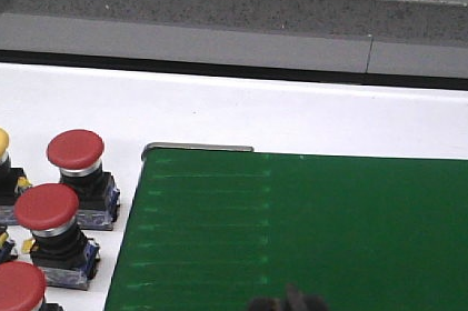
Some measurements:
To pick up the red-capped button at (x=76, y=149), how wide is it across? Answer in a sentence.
I'd say 3.6 cm.
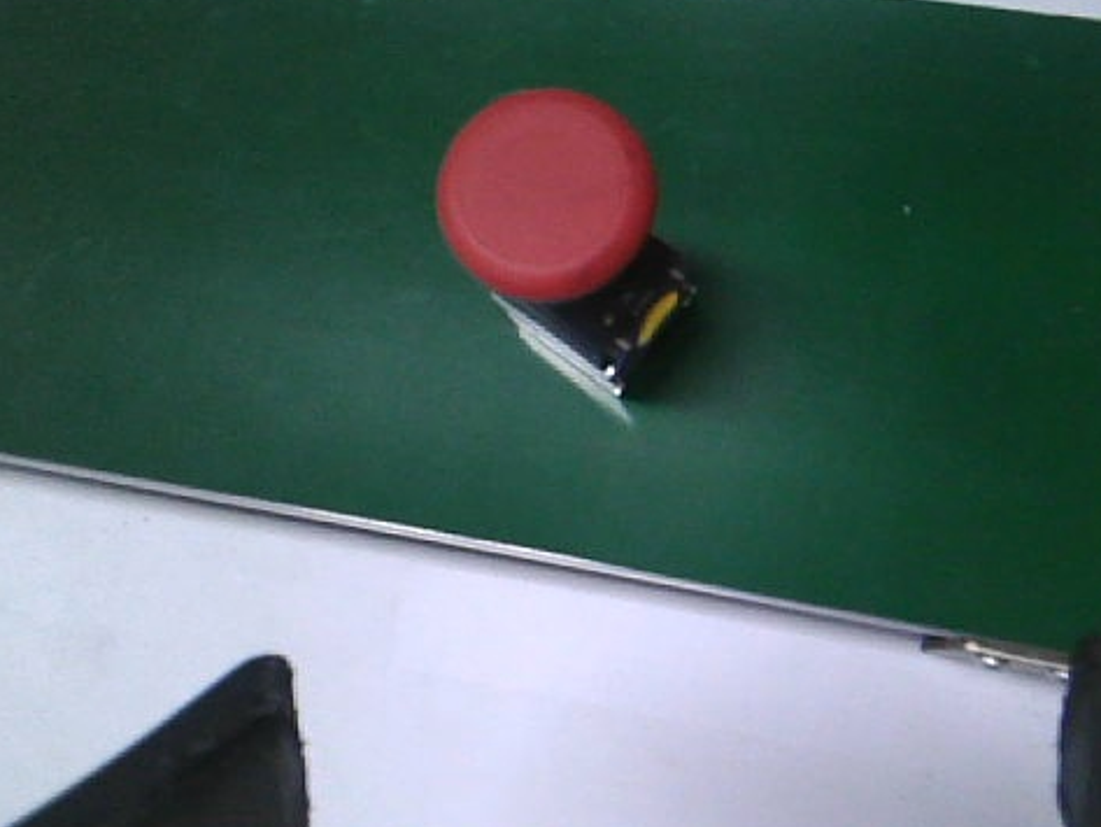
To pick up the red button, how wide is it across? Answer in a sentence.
I'd say 3.7 cm.
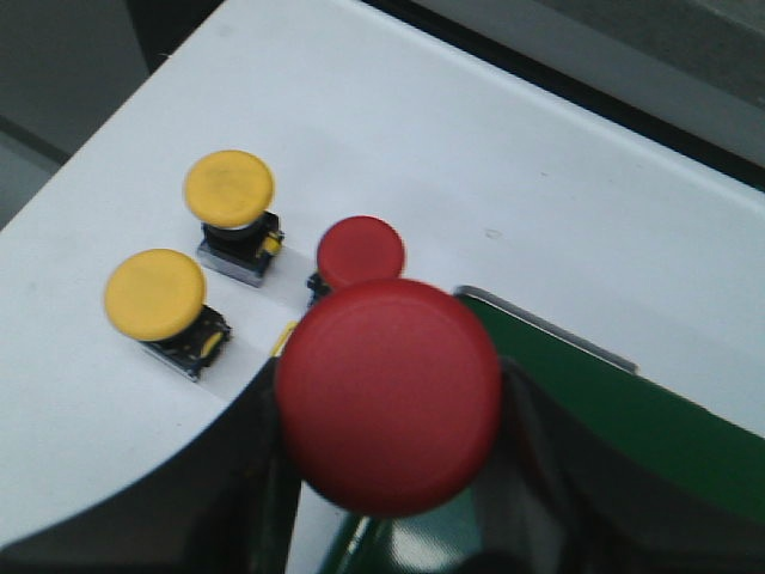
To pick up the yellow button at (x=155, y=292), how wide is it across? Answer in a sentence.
I'd say 3.6 cm.
